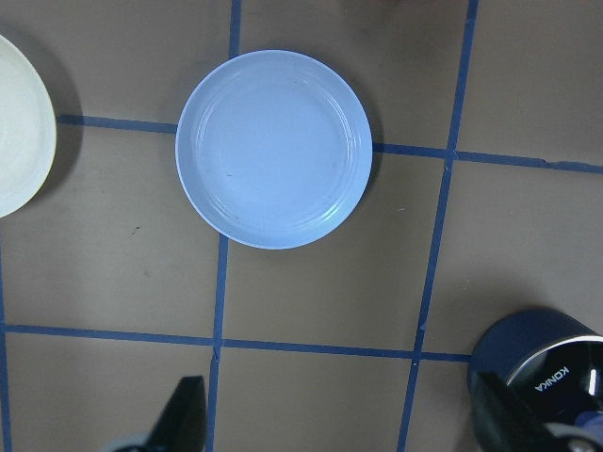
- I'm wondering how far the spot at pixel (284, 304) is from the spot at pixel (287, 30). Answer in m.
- About 0.299 m
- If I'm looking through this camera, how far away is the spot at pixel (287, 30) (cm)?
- About 44.9 cm
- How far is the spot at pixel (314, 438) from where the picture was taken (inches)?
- About 21.8 in
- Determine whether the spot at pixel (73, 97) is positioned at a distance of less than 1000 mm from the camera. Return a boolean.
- True
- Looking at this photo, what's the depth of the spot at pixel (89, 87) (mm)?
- About 453 mm
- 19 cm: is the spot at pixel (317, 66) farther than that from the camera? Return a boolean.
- True
